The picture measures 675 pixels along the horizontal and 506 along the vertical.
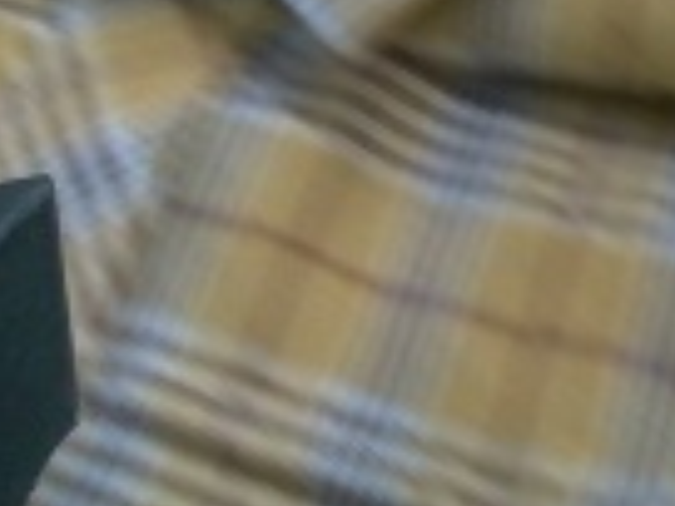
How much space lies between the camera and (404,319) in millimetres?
127

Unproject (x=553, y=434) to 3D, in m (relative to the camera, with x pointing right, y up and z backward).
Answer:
(0.024, -0.020, -0.119)

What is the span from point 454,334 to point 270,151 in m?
0.034

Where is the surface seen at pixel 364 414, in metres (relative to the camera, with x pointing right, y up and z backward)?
(0.003, -0.018, -0.122)

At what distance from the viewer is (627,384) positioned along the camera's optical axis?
0.394 feet

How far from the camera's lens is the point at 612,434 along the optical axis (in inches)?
4.65

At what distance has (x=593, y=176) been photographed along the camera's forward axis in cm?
13.2

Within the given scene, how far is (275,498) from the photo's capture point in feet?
0.390

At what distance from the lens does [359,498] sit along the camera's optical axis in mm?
118

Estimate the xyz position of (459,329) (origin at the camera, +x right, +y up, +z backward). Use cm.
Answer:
(1.4, -0.9, -12.6)

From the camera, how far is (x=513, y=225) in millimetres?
131

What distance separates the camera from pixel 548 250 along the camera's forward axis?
128 millimetres

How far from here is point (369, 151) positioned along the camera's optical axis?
13.8 centimetres
